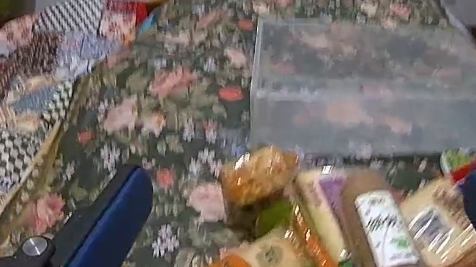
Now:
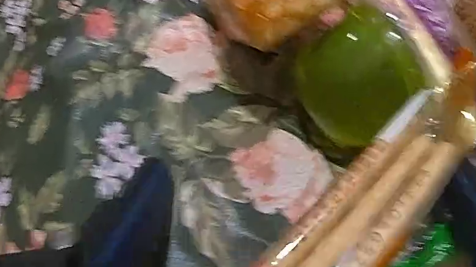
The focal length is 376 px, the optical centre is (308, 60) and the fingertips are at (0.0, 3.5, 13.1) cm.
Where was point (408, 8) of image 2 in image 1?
[322, 191]
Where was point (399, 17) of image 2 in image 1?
[312, 197]
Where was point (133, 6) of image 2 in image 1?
[184, 172]
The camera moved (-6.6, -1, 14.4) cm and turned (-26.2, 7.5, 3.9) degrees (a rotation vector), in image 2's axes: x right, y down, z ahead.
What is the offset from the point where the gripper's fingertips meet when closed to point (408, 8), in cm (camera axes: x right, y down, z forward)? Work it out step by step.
In image 1: (322, 191)
Lens distortion: small
Corrected for the turn = (322, 191) rotated by (26.2, -7.5, -3.9) degrees = (275, 14)
Parallax in x = 275 - 408 = -133 px
Pixels from centre = 275 - 308 = -33 px
Depth = (focal length × move right - pixels from centre × move ahead) / parallax = (376 × (-6.6) - (-33) × 14.4) / (-133) = (-2481.6 - (-475.2)) / (-133) = -2006.4 / (-133) = 15.1 cm
Right of the camera ≈ 4.1 cm
Down from the camera ≈ -2.2 cm
Offset = (right, down, depth) - fingertips = (4.1, -2.2, 15.1) - (0.0, 3.5, 13.1) = (4.1, -5.7, 2.0) cm
Between the fingers? no
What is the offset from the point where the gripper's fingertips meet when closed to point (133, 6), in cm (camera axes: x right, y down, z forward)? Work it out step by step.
In image 1: (184, 172)
Lens distortion: too large to triangulate
Depth ≈ 16.4 cm
Right of the camera ≈ -8.4 cm
Down from the camera ≈ -2.6 cm
Offset = (right, down, depth) - fingertips = (-8.4, -2.6, 16.4) - (0.0, 3.5, 13.1) = (-8.4, -6.1, 3.3) cm
Between the fingers? no
